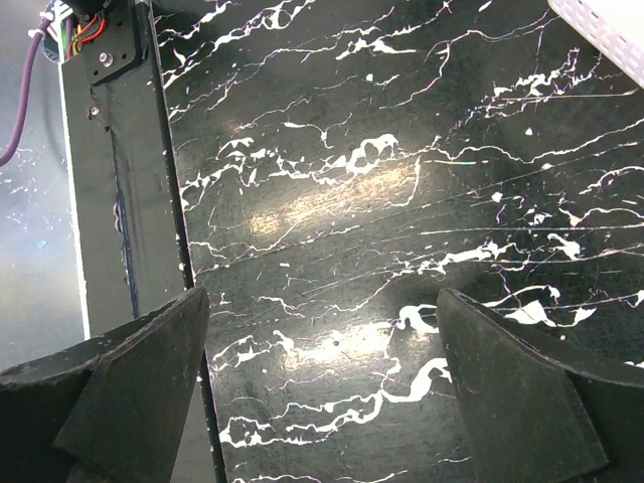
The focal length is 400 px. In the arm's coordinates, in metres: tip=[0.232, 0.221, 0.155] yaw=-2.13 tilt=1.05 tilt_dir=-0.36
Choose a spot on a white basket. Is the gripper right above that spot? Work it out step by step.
White basket: at (609, 24)
Going straight down, the gripper lands at: (391, 300)
Gap right in the image ≈ 0.141 m
Gap up in the image ≈ 0.160 m
Image right, in the arm's axes = (cos(yaw), sin(yaw)) = (cos(-2.13), sin(-2.13)) = (-0.531, -0.848)
Image up, in the arm's axes = (-sin(yaw), cos(yaw)) = (0.848, -0.531)
Move = gap right × image right + gap up × image up = 0.141 × (-0.531, -0.848) + 0.160 × (0.848, -0.531) = (0.061, -0.205) m
Target = tip + move = (0.232, 0.221) + (0.061, -0.205) = (0.293, 0.016) m
Distance to move = √(0.061² + (-0.205)²) = 0.214 m
Lined up (within 0.02 m)? 0.214 ≥ 0.02, so no
